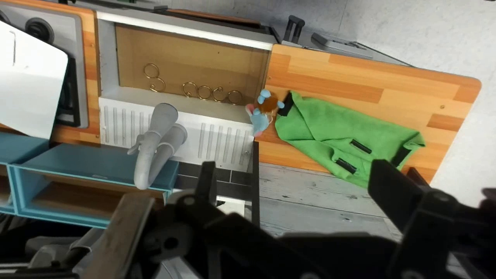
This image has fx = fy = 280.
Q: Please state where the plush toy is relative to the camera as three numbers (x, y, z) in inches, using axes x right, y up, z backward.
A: 0.9, 1.9, -20.6
